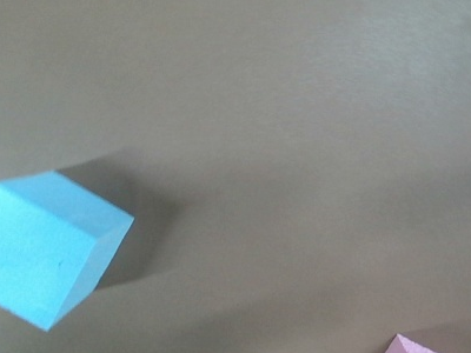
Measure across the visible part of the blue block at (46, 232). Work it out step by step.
True size ≈ 8.2 cm
Endpoints: (7, 308), (73, 182)
Size in the image = √((73 - 7)² + (308 - 182)²) = 142 px
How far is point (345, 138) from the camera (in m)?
0.292
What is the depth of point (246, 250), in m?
0.302
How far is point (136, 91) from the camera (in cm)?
28.3
